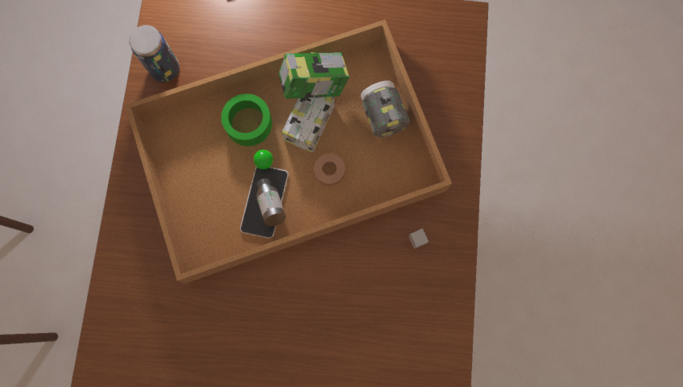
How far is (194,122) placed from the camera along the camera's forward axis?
1338 millimetres

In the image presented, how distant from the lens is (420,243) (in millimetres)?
1246

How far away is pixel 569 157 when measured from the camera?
2.10m

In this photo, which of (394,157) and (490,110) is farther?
(490,110)

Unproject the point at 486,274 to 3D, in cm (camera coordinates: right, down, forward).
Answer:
(49.2, 27.6, 200.5)

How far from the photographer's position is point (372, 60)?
1373 millimetres

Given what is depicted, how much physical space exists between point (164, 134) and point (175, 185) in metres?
0.12

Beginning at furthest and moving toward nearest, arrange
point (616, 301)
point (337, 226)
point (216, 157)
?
point (616, 301) > point (216, 157) > point (337, 226)

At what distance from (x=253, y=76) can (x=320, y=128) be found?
202mm

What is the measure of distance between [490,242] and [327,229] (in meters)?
0.97

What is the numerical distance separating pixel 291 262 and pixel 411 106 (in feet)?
1.42

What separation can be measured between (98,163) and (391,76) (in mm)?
1219

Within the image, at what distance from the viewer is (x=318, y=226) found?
1.22m

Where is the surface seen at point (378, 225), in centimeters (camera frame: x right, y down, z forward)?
(8.2, 7.0, 129.3)

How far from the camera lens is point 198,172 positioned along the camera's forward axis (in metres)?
1.31

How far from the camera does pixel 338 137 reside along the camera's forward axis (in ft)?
4.37

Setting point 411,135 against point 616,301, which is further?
point 616,301

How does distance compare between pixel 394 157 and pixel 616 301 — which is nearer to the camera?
pixel 394 157

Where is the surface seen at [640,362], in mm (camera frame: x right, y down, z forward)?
(989, 558, 1946)

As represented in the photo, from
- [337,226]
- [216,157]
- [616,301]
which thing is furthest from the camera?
[616,301]

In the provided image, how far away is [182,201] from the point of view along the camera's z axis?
1299 mm

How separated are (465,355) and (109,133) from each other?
149.9 centimetres

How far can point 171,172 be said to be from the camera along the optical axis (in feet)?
4.31
